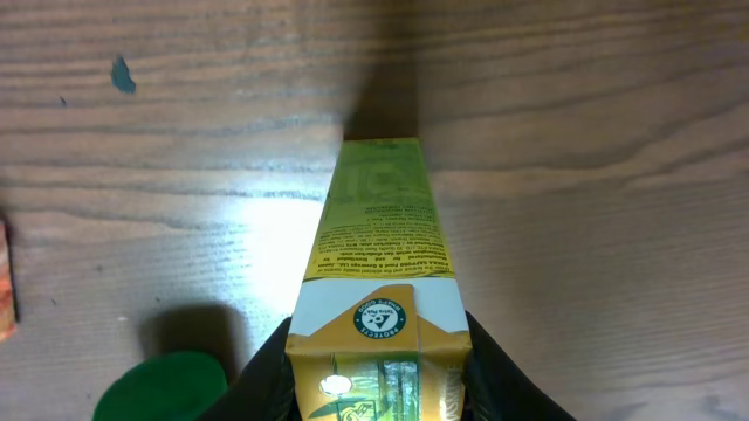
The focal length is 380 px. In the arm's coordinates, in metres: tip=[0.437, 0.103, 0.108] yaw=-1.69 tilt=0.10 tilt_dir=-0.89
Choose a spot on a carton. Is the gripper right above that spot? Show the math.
Carton: pixel (378, 343)
Going straight down, the gripper lands at: (370, 348)
Gap right in the picture ~ 0.001 m
Gap up in the picture ~ 0.016 m
Picture right, in the arm's axes = (cos(yaw), sin(yaw)) = (cos(-1.69), sin(-1.69)) = (-0.119, -0.993)
Picture up, in the arm's axes = (-sin(yaw), cos(yaw)) = (0.993, -0.119)
Move = gap right * picture right + gap up * picture up = 0.001 * (-0.119, -0.993) + 0.016 * (0.993, -0.119) = (0.016, -0.003) m
Target = tip + move = (0.437, 0.103) + (0.016, -0.003) = (0.453, 0.100) m
Distance to move = sqrt(0.016**2 + (-0.003)**2) = 0.016 m
Lined up (within 0.02 m)? 0.016 < 0.02, so yes
